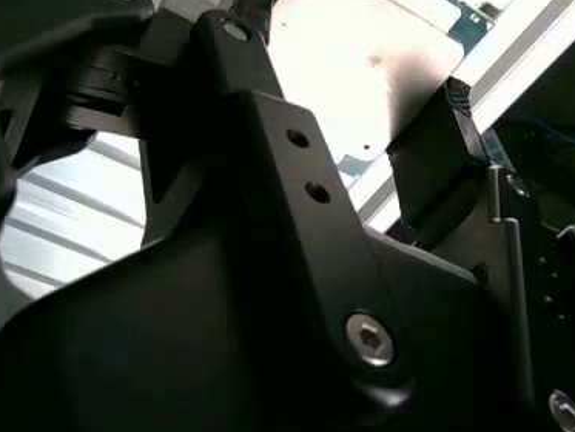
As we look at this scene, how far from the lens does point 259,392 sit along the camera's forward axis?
0.068m

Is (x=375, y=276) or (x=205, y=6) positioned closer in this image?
(x=375, y=276)

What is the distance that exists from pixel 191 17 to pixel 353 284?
79mm

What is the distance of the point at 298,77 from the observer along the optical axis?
0.146 m

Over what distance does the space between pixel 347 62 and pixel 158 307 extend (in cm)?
9.3

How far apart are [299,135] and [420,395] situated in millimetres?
41

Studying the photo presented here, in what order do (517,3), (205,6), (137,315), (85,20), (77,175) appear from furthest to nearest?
(77,175) → (517,3) → (205,6) → (85,20) → (137,315)

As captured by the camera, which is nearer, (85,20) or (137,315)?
(137,315)

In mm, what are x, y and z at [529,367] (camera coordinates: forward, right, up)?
(82, 32, -20)

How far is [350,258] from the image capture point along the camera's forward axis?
7.8cm

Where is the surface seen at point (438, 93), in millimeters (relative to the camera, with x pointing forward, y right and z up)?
(150, 37, 30)

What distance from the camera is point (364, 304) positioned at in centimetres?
7.3

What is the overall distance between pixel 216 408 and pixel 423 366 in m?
0.031

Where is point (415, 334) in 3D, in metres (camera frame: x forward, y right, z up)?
(0.086, 0.018, -0.016)

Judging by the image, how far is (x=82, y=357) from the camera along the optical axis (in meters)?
0.061

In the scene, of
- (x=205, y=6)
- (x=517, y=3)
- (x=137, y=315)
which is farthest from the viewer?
(x=517, y=3)

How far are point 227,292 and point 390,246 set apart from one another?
0.106ft

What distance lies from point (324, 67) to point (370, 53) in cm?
1.1

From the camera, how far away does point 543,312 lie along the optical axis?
3.65 inches

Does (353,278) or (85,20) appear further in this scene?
(85,20)

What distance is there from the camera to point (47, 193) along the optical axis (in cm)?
33.5

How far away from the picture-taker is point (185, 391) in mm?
64

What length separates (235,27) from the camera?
11.7cm
